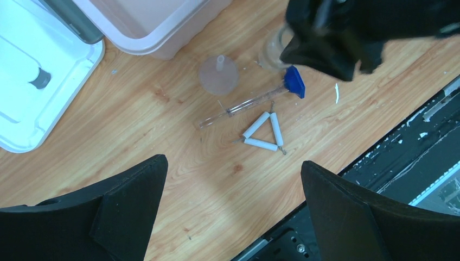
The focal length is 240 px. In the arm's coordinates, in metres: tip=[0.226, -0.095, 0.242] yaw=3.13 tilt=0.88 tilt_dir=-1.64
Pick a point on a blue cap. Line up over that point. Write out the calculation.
Blue cap: pixel (294, 85)
Spot straight below the gripper: (225, 144)
Offset right in the image: about 0.103 m
Offset up in the image: about 0.091 m
Image right, in the arm's axes = (cos(yaw), sin(yaw)) = (cos(3.13), sin(3.13)) = (-1.000, 0.012)
Image up, in the arm's axes = (-sin(yaw), cos(yaw)) = (-0.012, -1.000)
Move = offset right * image right + offset up * image up = 0.103 * (-1.000, 0.012) + 0.091 * (-0.012, -1.000) = (-0.104, -0.090) m
Goal = tip + move = (0.226, -0.095) + (-0.104, -0.090) = (0.122, -0.185) m
Distance to move = sqrt((-0.104)^2 + (-0.090)^2) = 0.138 m
Already lined up (within 0.02 m)? 0.138 >= 0.02, so no
